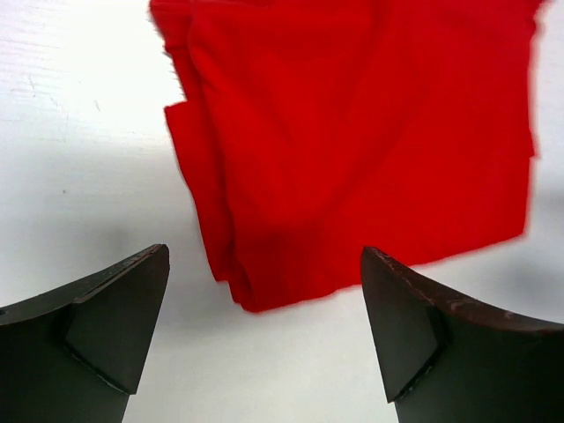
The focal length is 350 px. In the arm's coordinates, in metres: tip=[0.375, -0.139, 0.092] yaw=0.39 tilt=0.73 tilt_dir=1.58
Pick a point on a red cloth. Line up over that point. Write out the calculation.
Red cloth: pixel (339, 127)
Spot straight below the gripper: (235, 222)
Gap right in the image ≈ 0.067 m
Gap up in the image ≈ 0.056 m
Image right, in the arm's axes = (cos(yaw), sin(yaw)) = (cos(0.39), sin(0.39)) = (0.925, 0.380)
Image up, in the arm's axes = (-sin(yaw), cos(yaw)) = (-0.380, 0.925)
Move = gap right * image right + gap up * image up = 0.067 * (0.925, 0.380) + 0.056 * (-0.380, 0.925) = (0.041, 0.077) m
Goal = tip + move = (0.375, -0.139) + (0.041, 0.077) = (0.416, -0.062) m
Length of the move = sqrt(0.041^2 + 0.077^2) = 0.087 m
Lined up to begin with (within 0.02 m)? 0.087 >= 0.02, so no
